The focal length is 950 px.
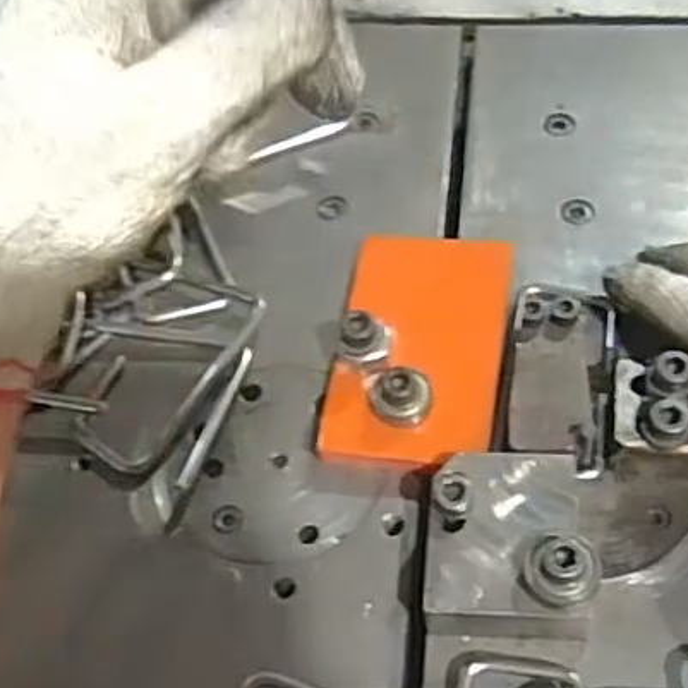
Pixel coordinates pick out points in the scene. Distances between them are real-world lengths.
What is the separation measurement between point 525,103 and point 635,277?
16.3 centimetres

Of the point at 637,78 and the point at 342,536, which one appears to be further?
the point at 637,78

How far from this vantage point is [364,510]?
0.42 m

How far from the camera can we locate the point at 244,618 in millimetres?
397

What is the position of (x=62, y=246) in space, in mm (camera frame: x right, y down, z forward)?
(-73, -25, 263)

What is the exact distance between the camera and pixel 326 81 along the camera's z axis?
0.924 feet

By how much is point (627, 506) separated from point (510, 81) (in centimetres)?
27.4

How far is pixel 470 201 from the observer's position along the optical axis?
0.51 m

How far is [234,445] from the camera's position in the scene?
1.461 feet

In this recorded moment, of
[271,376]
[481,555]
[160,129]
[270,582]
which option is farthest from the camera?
[271,376]

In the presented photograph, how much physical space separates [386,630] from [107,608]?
0.387ft

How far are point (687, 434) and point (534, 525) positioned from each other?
7.6 cm

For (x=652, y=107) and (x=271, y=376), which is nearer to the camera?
(x=271, y=376)

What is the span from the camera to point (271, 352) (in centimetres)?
47.4

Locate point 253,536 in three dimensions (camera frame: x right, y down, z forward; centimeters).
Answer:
(-3.9, 8.5, 41.8)

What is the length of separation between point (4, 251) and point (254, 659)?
202 mm

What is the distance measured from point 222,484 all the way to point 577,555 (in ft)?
0.56

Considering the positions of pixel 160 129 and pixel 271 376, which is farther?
pixel 271 376

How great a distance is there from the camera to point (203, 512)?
1.402 ft

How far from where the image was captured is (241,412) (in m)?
0.46

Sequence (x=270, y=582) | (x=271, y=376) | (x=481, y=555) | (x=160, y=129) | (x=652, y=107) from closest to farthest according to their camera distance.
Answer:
(x=160, y=129)
(x=481, y=555)
(x=270, y=582)
(x=271, y=376)
(x=652, y=107)

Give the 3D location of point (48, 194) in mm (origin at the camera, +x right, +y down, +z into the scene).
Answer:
(-73, -36, 254)

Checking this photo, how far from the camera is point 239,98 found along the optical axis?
0.867 feet
